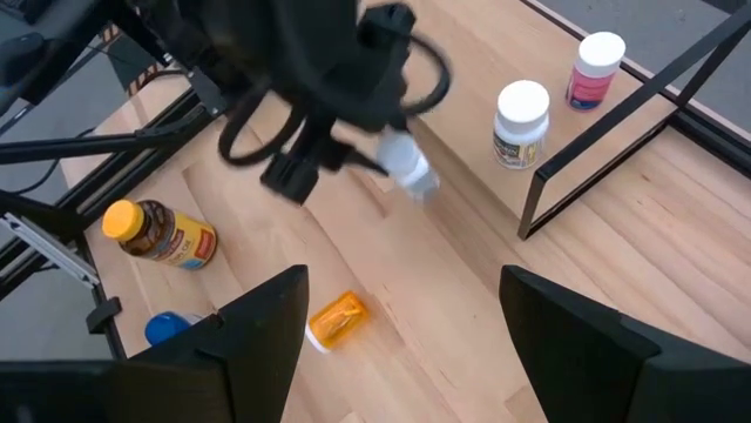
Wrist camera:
If we want the white-capped medicine bottle seen at (522, 116) and the small orange bottle seen at (343, 316) less likely to touch, which way should the small orange bottle seen at (343, 316) be nudged sideways in the picture, left or right? Answer in JSON.
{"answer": "left"}
To shift the view from the small orange bottle seen at (343, 316) toward the white-capped medicine bottle seen at (522, 116), should the camera pan left or right? Answer in JSON.
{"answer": "right"}
Rejecting the object shown higher in the frame, which of the small orange bottle seen at (343, 316) or the white-capped medicine bottle seen at (522, 116) would be chosen? Answer in JSON.
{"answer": "the small orange bottle"}
Working up from the photo's lower edge, would the small orange bottle seen at (343, 316) be met sooner than the white-capped medicine bottle seen at (522, 116)? Answer in JSON.
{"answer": "yes"}
